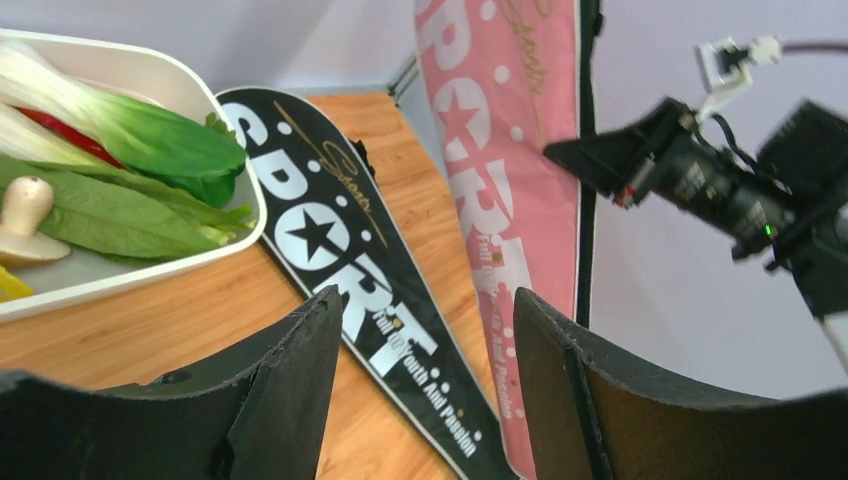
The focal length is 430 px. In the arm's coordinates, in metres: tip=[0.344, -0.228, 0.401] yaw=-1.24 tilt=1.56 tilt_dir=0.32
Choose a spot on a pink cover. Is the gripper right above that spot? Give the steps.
Pink cover: pixel (499, 49)
Spot straight below the gripper: (190, 472)
Offset right in the picture ≈ 0.107 m
Offset up in the picture ≈ 0.339 m
Picture right, in the arm's axes = (cos(yaw), sin(yaw)) = (cos(-1.24), sin(-1.24)) = (0.325, -0.946)
Picture up, in the arm's axes = (-sin(yaw), cos(yaw)) = (0.946, 0.325)
Move = offset right × picture right + offset up × picture up = 0.107 × (0.325, -0.946) + 0.339 × (0.946, 0.325) = (0.355, 0.009) m
Target = tip + move = (0.344, -0.228) + (0.355, 0.009) = (0.699, -0.219) m
Length of the move = √(0.355² + 0.009²) = 0.355 m
Lined up (within 0.02 m)? 0.355 ≥ 0.02, so no
